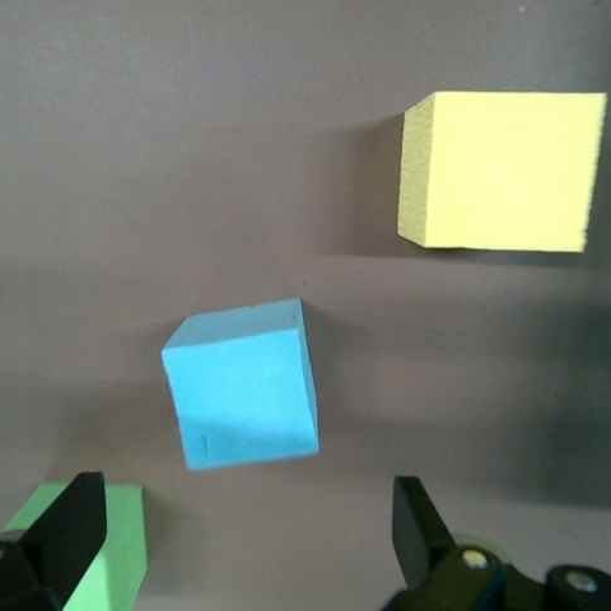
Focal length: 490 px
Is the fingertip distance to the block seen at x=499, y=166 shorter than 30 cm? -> yes
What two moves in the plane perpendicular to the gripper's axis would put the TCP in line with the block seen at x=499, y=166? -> right: 9.2 cm; up: 11.0 cm
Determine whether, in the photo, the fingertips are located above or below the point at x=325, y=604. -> above
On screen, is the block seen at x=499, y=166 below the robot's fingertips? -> no
